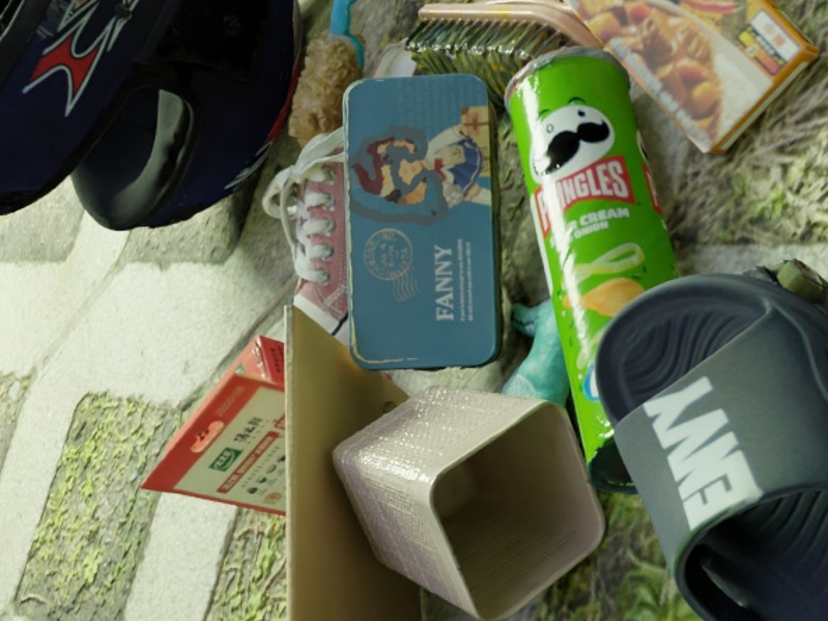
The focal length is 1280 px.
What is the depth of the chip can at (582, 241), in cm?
66.6
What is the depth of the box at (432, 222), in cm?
74.5
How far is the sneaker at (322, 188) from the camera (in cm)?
84.9
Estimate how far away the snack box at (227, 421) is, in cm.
80.8
